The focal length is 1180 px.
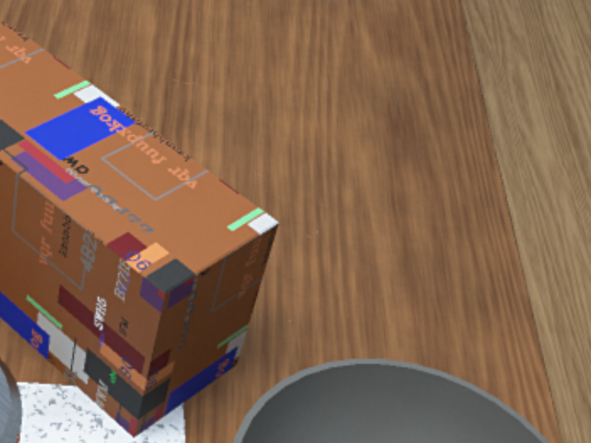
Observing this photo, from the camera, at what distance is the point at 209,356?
1.702ft

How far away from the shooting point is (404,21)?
0.818 metres

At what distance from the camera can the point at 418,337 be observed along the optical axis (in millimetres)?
596

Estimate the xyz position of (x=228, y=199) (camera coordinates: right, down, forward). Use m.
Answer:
(-0.028, -0.009, 0.496)

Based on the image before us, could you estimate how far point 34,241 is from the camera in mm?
492

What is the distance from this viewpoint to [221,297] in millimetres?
491

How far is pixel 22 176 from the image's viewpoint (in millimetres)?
478

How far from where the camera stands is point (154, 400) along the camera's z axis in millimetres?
499

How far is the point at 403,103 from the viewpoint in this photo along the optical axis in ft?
2.444

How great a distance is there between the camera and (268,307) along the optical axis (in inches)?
23.12
